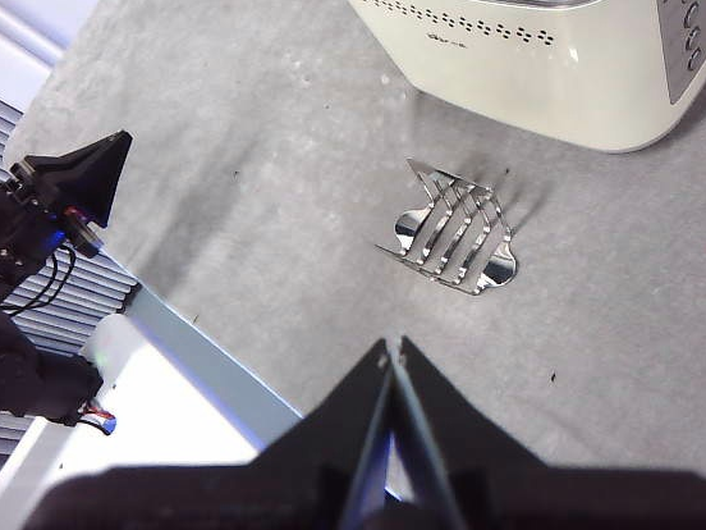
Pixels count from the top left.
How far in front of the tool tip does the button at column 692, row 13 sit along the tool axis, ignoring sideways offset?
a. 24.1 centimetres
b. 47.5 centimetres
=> a
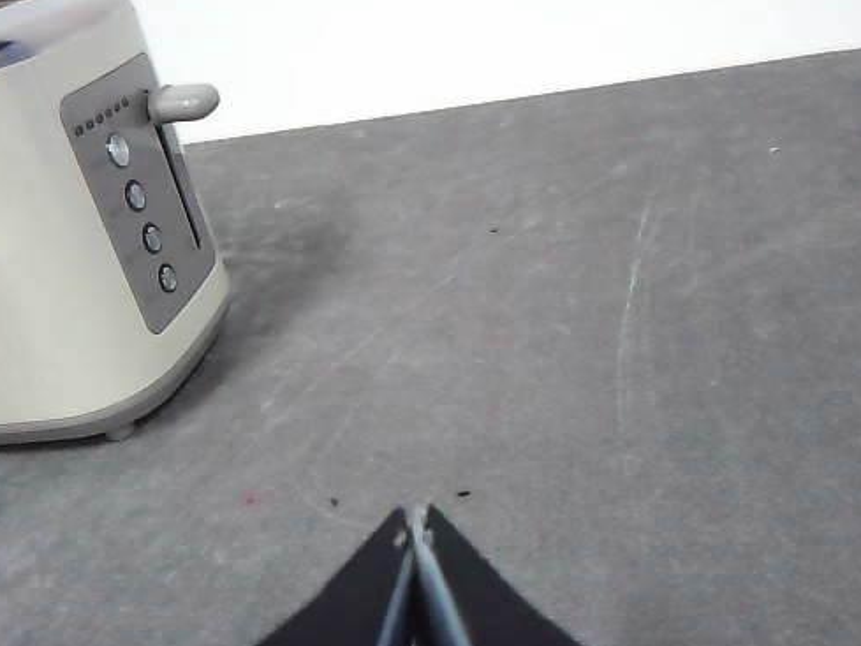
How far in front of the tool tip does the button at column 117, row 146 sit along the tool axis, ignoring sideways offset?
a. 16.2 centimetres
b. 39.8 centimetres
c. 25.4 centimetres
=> c
